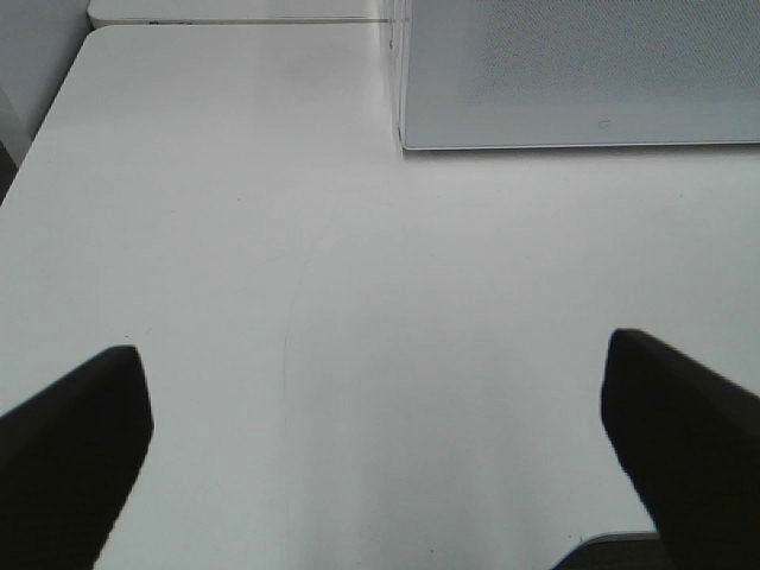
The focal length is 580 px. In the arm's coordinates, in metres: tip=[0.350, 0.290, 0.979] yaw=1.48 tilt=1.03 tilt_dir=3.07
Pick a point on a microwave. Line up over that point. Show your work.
Microwave: pixel (492, 74)
Going straight down, the gripper lands: below the picture
Gap right in the picture ≈ 0.093 m
Gap up in the picture ≈ 0.357 m
Picture right, in the arm's axes = (cos(yaw), sin(yaw)) = (cos(1.48), sin(1.48)) = (0.091, 0.996)
Picture up, in the arm's axes = (-sin(yaw), cos(yaw)) = (-0.996, 0.091)
Move = gap right × picture right + gap up × picture up = 0.093 × (0.091, 0.996) + 0.357 × (-0.996, 0.091) = (-0.347, 0.125) m
Goal = tip + move = (0.350, 0.290) + (-0.347, 0.125) = (0.003, 0.415) m
Distance to move = √((-0.347)² + 0.125²) = 0.369 m
Already lined up (within 0.02 m)? 0.369 ≥ 0.02, so no
